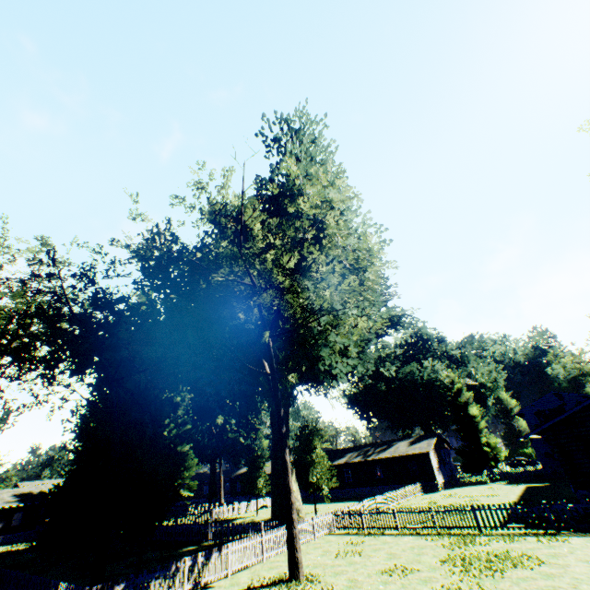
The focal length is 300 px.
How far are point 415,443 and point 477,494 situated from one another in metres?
11.2

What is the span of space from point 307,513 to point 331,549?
1920cm

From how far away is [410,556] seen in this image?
46.8 feet

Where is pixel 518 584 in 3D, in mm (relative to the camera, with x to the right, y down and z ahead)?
(7625, 9858, 10062)

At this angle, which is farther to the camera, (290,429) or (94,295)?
(290,429)

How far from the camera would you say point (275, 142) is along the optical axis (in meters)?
28.0

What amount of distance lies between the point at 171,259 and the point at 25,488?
54.2m

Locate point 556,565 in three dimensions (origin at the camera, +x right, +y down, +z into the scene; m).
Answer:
(9.86, 10.20, 11.12)

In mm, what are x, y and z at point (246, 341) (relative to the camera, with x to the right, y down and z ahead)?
(-3384, 3255, 20625)

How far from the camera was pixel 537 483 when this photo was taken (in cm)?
3266

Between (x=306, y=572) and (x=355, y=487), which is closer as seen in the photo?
(x=306, y=572)

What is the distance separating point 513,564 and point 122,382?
24.9 meters

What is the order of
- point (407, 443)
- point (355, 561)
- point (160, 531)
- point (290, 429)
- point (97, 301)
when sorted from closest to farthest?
1. point (355, 561)
2. point (97, 301)
3. point (160, 531)
4. point (407, 443)
5. point (290, 429)

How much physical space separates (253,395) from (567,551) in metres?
23.3

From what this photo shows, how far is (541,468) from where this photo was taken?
116 feet

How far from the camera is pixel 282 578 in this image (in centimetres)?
1334

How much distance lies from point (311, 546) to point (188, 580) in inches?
327

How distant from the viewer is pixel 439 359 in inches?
2352

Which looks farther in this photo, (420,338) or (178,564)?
(420,338)

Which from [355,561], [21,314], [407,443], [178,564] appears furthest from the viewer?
[407,443]

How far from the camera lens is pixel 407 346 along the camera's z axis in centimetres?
6438

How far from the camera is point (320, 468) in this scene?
26.2 meters

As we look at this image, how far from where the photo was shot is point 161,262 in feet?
52.9
